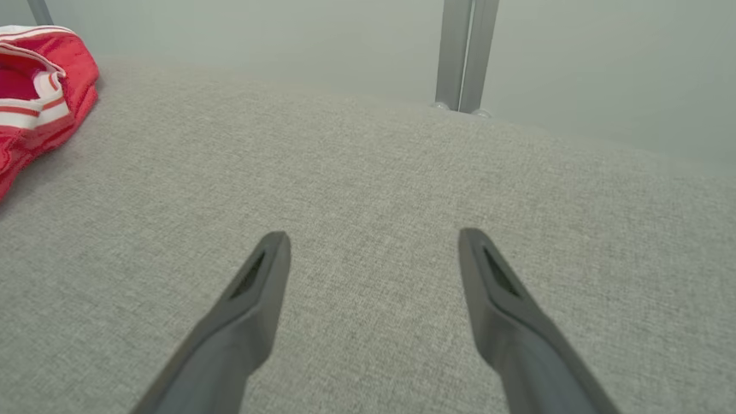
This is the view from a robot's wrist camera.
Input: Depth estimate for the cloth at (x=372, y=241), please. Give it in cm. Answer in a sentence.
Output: The cloth at (x=372, y=241) lies at roughly 20.4 centimetres from the camera.
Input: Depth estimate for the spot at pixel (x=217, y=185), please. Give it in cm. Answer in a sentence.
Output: The spot at pixel (x=217, y=185) lies at roughly 24.3 centimetres from the camera.
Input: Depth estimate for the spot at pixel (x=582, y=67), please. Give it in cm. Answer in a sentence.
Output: The spot at pixel (x=582, y=67) lies at roughly 55.6 centimetres from the camera.
